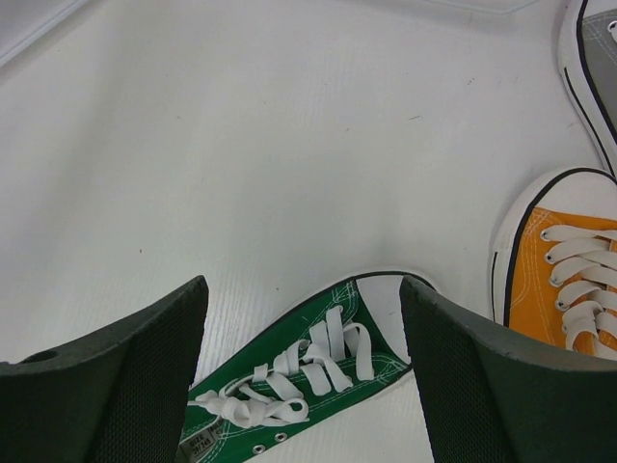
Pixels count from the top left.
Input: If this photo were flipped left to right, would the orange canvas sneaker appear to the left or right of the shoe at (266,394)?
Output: left
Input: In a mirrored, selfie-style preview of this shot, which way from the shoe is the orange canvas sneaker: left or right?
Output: left
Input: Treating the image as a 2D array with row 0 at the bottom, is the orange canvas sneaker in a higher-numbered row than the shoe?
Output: yes
